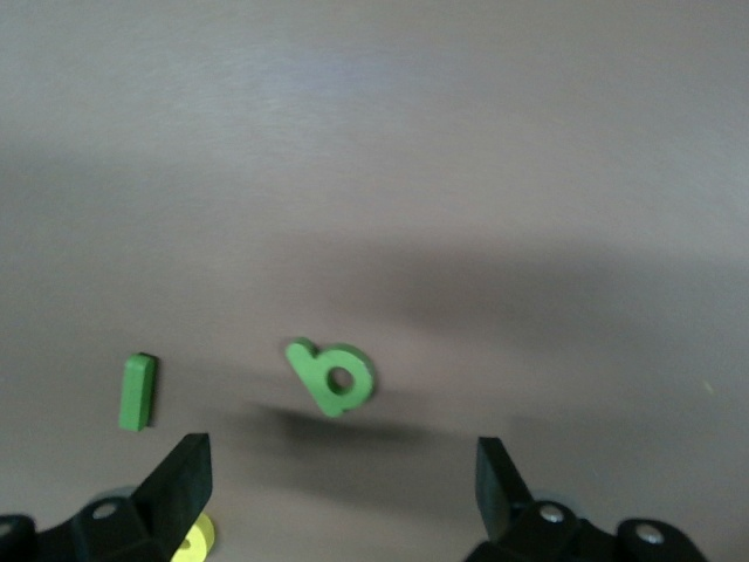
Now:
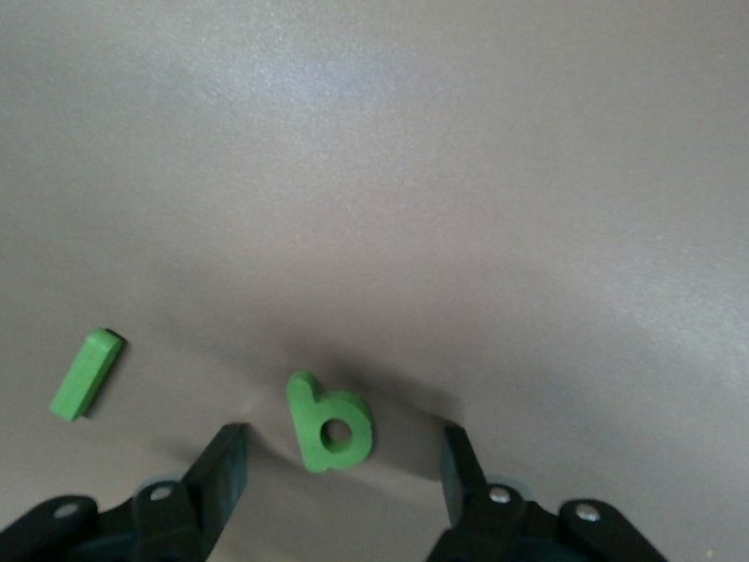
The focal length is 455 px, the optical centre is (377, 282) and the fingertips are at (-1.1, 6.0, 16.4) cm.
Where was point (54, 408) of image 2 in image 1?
[122, 424]
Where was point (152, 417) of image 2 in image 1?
[198, 409]
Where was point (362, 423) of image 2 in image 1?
[357, 364]
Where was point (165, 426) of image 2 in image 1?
[211, 413]
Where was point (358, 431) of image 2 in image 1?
[357, 372]
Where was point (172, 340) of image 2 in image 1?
[191, 345]
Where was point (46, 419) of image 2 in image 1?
[121, 435]
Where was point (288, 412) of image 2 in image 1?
[295, 373]
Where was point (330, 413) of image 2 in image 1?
[328, 364]
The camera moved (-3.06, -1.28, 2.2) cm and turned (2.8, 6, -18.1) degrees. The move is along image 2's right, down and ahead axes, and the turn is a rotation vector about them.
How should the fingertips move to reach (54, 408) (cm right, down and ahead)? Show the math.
Same point in image 1: (122, 424)
Lens distortion: small
Corrected for the turn = (122, 424) rotated by (-2.8, -6, 18.1) degrees = (13, 358)
Parallax in y = 358 - 408 = -50 px
Pixels from centre = 358 - 282 = 76 px
Depth = (focal length * move down - pixels from centre * move ahead) / parallax = (455 * (-1.28) - 76 * 2.2) / (-50) = (-582.4 - 167.2) / (-50) = -749.6 / (-50) = 15.0 cm
Right of the camera ≈ -10.8 cm
Down from the camera ≈ 4.2 cm
Offset = (right, down, depth) - fingertips = (-10.8, 4.2, 15.0) - (-1.1, 6.0, 16.4) = (-9.7, -1.8, -1.4) cm
Between the fingers? no
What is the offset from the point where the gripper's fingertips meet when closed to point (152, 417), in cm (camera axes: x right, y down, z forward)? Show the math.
Same point in image 1: (198, 409)
Lens distortion: small
Corrected for the turn = (198, 409) rotated by (-2.8, -6, 18.1) degrees = (101, 366)
Parallax in x = 101 - 152 = -51 px
Pixels from centre = 101 - 377 = -276 px
Depth = (focal length * move right - pixels from centre * move ahead) / parallax = (455 * (-3.06) - (-276) * 2.2) / (-51) = (-1392.3 - (-607.2)) / (-51) = -785.1 / (-51) = 15.4 cm
Right of the camera = (x - centre x) * depth / focal length = (152 - 377) * 15.4 / 455 = -7.6 cm
Down from the camera = (y - centre y) * depth / focal length = (417 - 282) * 15.4 / 455 = 4.6 cm
Offset = (right, down, depth) - fingertips = (-7.6, 4.6, 15.4) - (-1.1, 6.0, 16.4) = (-6.5, -1.4, -1.0) cm
Between the fingers? no
